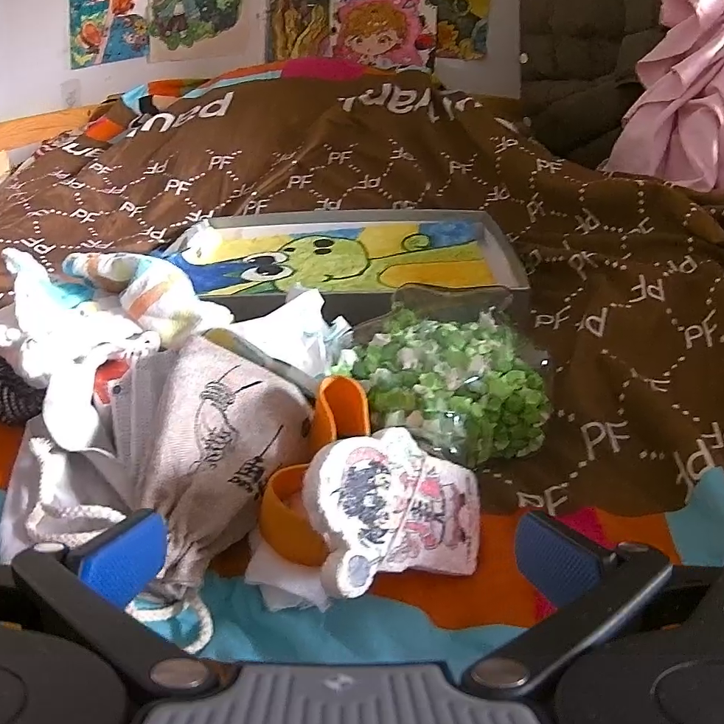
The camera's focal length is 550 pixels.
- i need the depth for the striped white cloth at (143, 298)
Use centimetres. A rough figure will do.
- 32 cm
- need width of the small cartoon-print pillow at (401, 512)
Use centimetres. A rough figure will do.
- 6 cm
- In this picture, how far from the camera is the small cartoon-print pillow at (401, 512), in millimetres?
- 223 mm
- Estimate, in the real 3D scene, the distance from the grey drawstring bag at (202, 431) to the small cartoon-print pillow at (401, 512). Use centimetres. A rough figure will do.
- 12 cm
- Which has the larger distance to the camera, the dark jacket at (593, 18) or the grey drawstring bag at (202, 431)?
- the dark jacket
